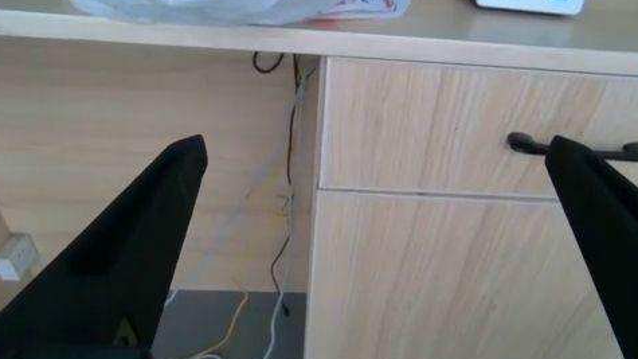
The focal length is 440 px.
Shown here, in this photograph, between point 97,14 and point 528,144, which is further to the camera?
point 528,144

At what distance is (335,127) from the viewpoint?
1.288ft

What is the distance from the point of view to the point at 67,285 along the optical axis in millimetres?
79

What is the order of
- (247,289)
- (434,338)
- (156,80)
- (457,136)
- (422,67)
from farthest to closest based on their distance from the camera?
(247,289), (156,80), (434,338), (457,136), (422,67)

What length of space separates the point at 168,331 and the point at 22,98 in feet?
2.109

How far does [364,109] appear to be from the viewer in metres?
0.380

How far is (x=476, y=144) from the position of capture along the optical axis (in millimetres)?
402

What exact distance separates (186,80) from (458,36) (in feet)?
2.109

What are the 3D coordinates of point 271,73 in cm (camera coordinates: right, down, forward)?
(-8.8, -20.1, 83.9)

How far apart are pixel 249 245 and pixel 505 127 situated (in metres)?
0.849

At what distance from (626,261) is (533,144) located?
0.313 m

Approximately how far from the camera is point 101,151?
971mm

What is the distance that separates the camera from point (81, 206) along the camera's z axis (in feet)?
3.537

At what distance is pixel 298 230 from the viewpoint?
1.083m

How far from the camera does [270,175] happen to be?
0.987m

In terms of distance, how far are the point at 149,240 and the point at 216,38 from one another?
0.260 metres

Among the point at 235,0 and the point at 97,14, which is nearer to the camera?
the point at 235,0

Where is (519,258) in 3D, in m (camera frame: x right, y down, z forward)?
(0.233, 0.093, 0.498)

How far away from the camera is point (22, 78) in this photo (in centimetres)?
86.9

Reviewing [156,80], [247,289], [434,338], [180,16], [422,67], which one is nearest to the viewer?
[180,16]

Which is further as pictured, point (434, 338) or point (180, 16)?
point (434, 338)

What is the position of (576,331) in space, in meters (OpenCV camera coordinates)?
(0.358, 0.211, 0.590)

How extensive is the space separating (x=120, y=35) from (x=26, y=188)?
90.5 cm
